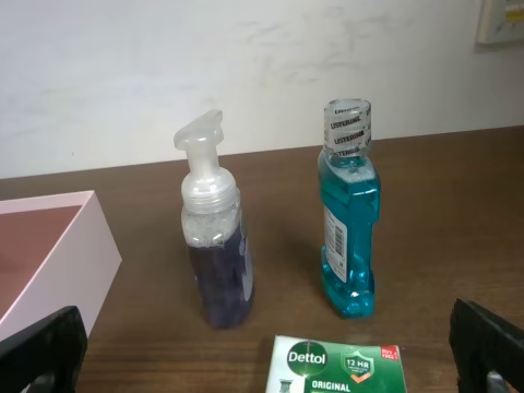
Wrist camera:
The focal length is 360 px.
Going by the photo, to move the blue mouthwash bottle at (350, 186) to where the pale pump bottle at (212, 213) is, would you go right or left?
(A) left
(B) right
A
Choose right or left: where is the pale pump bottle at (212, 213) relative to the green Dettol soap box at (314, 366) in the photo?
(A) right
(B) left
B
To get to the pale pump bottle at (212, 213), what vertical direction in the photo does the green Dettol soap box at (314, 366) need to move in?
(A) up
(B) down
A
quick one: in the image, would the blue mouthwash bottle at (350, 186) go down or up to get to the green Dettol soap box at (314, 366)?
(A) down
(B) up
A
